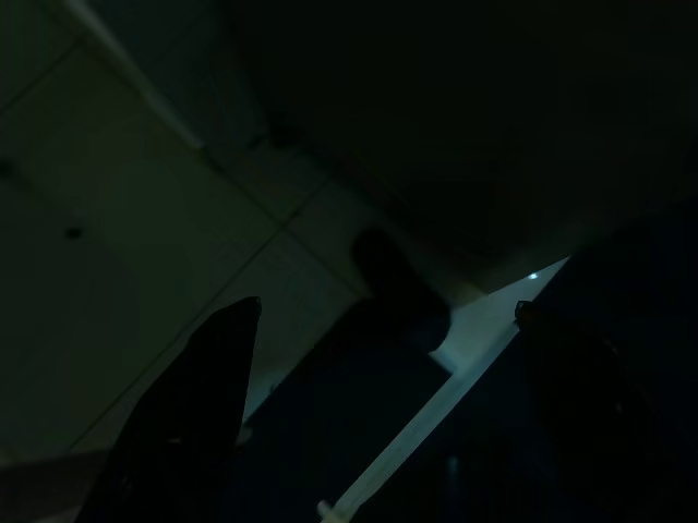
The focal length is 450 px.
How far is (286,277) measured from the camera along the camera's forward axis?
70.7cm

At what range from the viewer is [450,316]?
679 millimetres

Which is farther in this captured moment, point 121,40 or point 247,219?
point 247,219

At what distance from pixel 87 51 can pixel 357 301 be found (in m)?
0.723

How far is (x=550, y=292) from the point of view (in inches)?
26.85

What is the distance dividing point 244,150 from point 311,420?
17.89 inches

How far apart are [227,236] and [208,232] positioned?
1.30 inches

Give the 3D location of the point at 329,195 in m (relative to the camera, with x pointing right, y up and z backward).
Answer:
(-0.038, 0.107, -0.732)

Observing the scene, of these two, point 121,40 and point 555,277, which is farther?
point 555,277

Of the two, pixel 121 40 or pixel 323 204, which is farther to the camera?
pixel 323 204

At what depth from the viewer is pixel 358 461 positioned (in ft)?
2.108

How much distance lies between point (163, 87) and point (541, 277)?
1.944 feet

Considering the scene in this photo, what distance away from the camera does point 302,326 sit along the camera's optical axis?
687mm

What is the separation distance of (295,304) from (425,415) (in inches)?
10.13

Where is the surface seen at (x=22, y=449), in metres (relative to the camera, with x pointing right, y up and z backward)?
(-0.517, -0.296, -0.693)

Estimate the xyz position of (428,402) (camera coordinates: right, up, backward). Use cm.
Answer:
(11.1, -20.9, -65.3)

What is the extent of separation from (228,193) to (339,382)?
1.182ft

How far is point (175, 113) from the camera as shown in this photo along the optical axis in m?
0.587

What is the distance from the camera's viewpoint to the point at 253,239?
72.4 centimetres

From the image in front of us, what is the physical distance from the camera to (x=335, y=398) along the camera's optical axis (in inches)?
26.06

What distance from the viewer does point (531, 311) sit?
0.341ft
